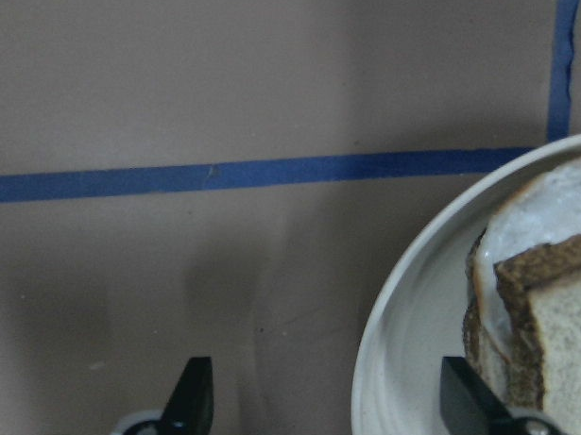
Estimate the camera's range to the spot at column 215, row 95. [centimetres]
roughly 16 centimetres
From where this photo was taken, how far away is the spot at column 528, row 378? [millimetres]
roughly 147 millimetres
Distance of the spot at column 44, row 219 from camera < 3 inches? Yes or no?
no
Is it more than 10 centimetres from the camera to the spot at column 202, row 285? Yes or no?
yes
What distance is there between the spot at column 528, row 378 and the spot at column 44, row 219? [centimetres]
roughly 18 centimetres
